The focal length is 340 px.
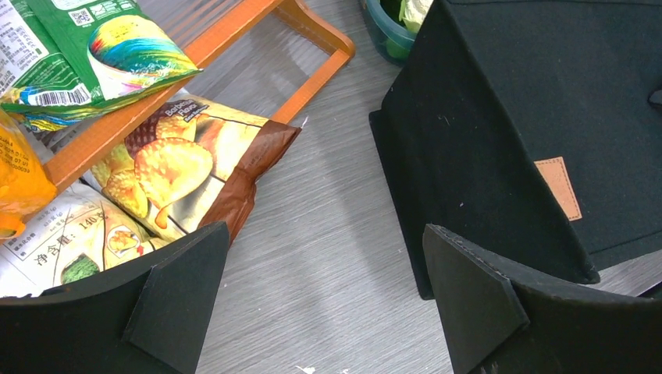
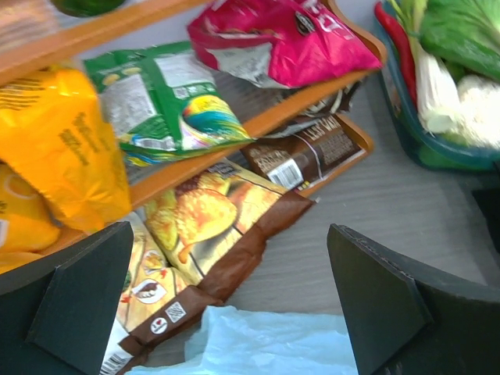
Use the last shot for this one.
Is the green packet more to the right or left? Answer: left
